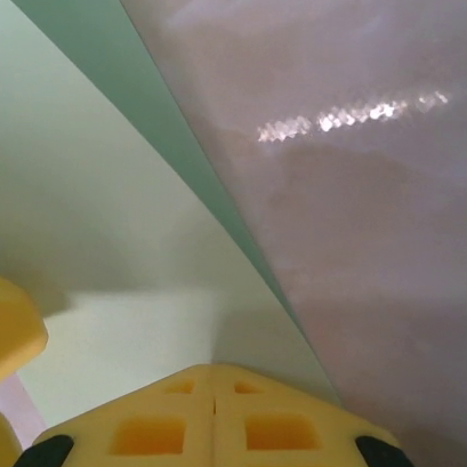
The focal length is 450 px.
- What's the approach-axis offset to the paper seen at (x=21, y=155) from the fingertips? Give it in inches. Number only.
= 1.2
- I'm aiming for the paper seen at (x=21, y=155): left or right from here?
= left
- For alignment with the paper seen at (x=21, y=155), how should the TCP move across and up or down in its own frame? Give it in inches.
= 1.8 to the left, then 1.6 up
